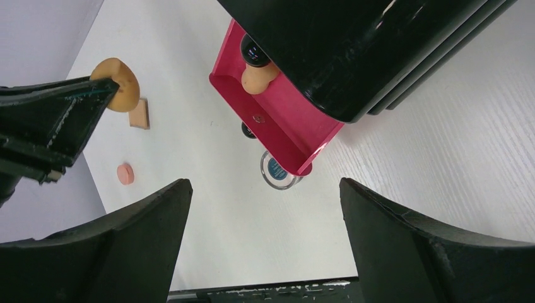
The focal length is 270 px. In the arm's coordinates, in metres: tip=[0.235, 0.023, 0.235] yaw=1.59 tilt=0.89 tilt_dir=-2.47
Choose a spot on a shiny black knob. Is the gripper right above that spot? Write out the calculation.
Shiny black knob: pixel (255, 58)
Where the gripper would land: (377, 132)
Error right in the picture ≈ -0.059 m
Error up in the picture ≈ 0.074 m
Picture right, in the arm's axes = (cos(yaw), sin(yaw)) = (cos(1.59), sin(1.59)) = (-0.019, 1.000)
Picture up, in the arm's axes = (-sin(yaw), cos(yaw)) = (-1.000, -0.019)
Move = error right × picture right + error up × picture up = -0.059 × (-0.019, 1.000) + 0.074 × (-1.000, -0.019) = (-0.073, -0.060) m
New position = tip + move = (0.235, 0.023) + (-0.073, -0.060) = (0.162, -0.037) m
Length of the move = √((-0.073)² + (-0.060)²) = 0.094 m
Lined up (within 0.02 m)? 0.094 ≥ 0.02, so no
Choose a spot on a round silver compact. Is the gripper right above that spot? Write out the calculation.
Round silver compact: pixel (281, 180)
Where the gripper would land: (377, 132)
Error right in the picture ≈ -0.121 m
Error up in the picture ≈ -0.078 m
Picture right, in the arm's axes = (cos(yaw), sin(yaw)) = (cos(1.59), sin(1.59)) = (-0.019, 1.000)
Picture up, in the arm's axes = (-sin(yaw), cos(yaw)) = (-1.000, -0.019)
Move = error right × picture right + error up × picture up = -0.121 × (-0.019, 1.000) + (-0.078) × (-1.000, -0.019) = (0.080, -0.120) m
New position = tip + move = (0.235, 0.023) + (0.080, -0.120) = (0.315, -0.097) m
Length of the move = √(0.080² + (-0.120)²) = 0.144 m
Lined up (within 0.02 m)? 0.144 ≥ 0.02, so no
